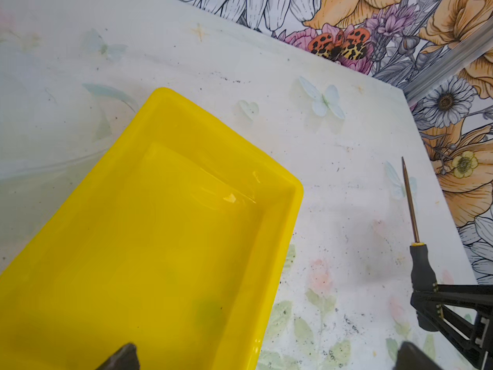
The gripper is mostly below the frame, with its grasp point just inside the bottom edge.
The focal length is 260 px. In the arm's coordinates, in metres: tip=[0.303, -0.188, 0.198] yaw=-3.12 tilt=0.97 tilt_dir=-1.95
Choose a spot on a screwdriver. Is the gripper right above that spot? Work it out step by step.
Screwdriver: pixel (423, 274)
Spot straight below the gripper: (172, 342)
Gap right in the image ~ 0.249 m
Gap up in the image ~ 0.064 m
Image right, in the arm's axes = (cos(yaw), sin(yaw)) = (cos(-3.12), sin(-3.12)) = (-1.000, -0.022)
Image up, in the arm's axes = (-sin(yaw), cos(yaw)) = (0.022, -1.000)
Move = gap right * image right + gap up * image up = 0.249 * (-1.000, -0.022) + 0.064 * (0.022, -1.000) = (-0.248, -0.069) m
Target = tip + move = (0.303, -0.188) + (-0.248, -0.069) = (0.055, -0.257) m
Length of the move = sqrt((-0.248)**2 + (-0.069)**2) = 0.257 m
Lined up (within 0.02 m)? 0.257 >= 0.02, so no
